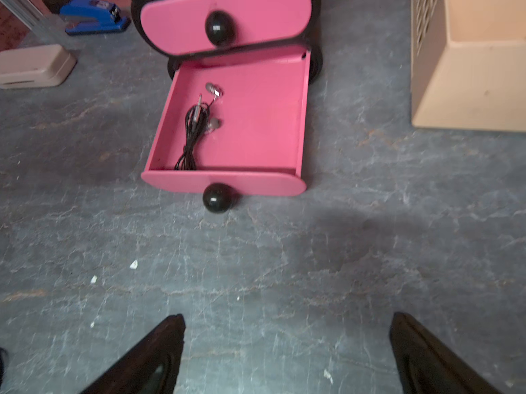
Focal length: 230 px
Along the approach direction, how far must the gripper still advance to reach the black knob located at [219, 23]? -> About 201 mm along the axis.
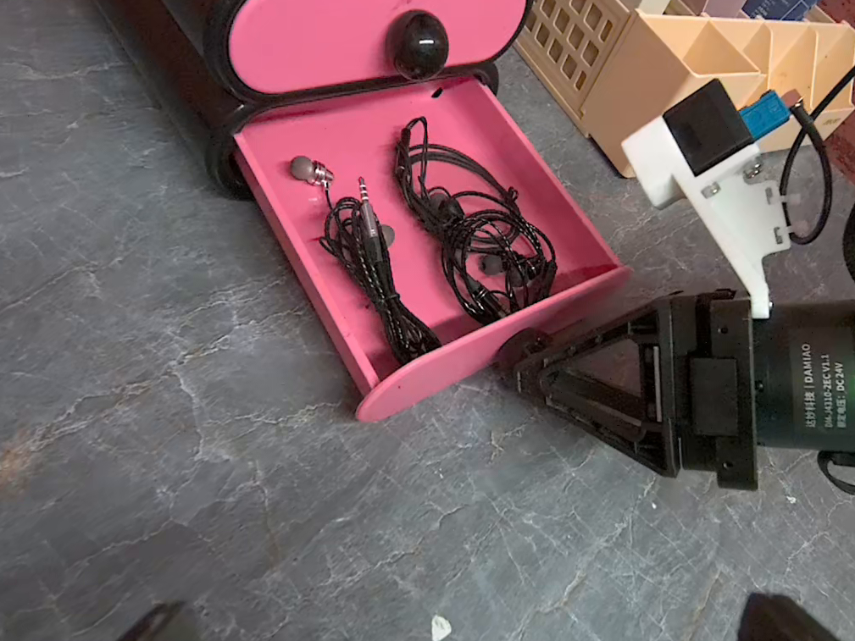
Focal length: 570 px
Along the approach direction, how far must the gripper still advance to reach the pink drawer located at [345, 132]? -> About 294 mm along the axis.
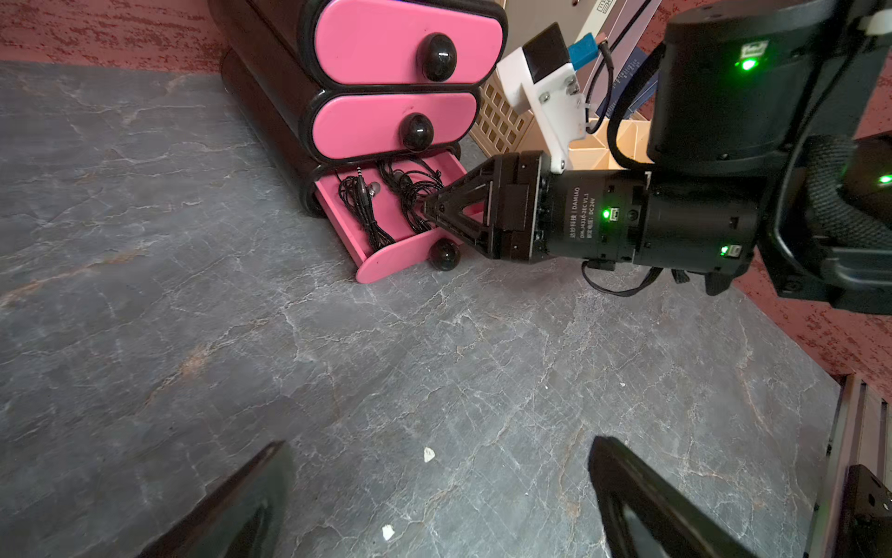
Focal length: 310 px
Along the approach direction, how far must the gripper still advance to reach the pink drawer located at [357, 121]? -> About 214 mm along the axis.
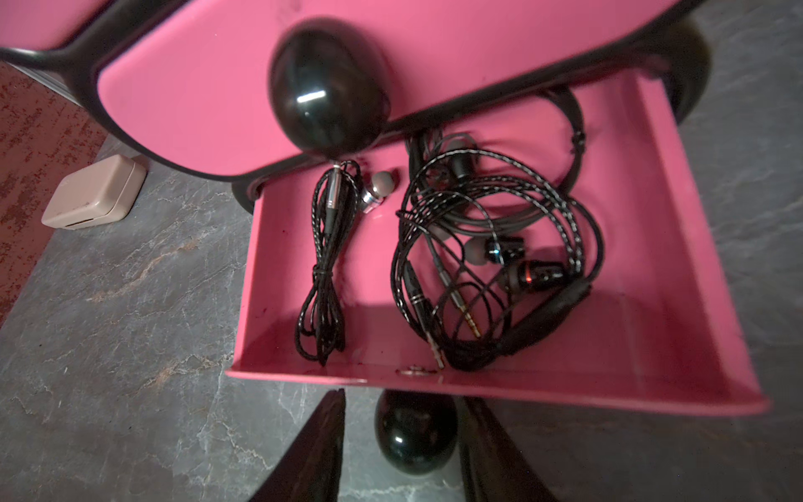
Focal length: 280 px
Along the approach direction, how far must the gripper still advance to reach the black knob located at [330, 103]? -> About 7 mm along the axis.
